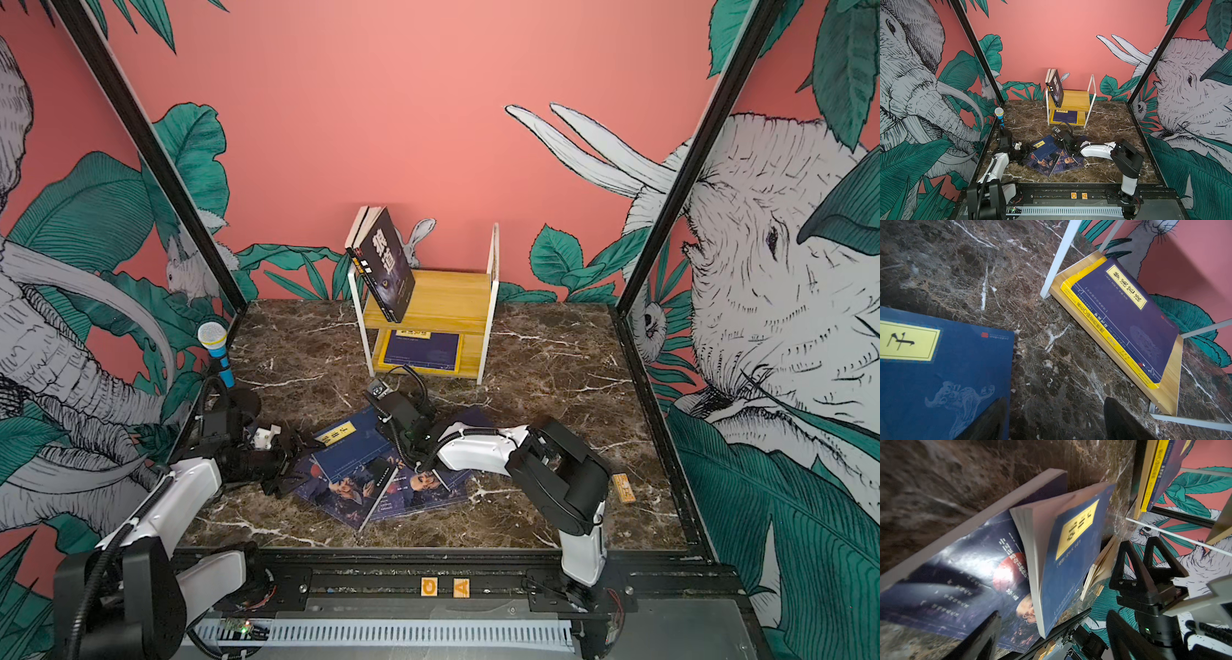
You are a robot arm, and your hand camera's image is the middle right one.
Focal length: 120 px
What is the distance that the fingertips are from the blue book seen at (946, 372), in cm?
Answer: My estimate: 10.7 cm.
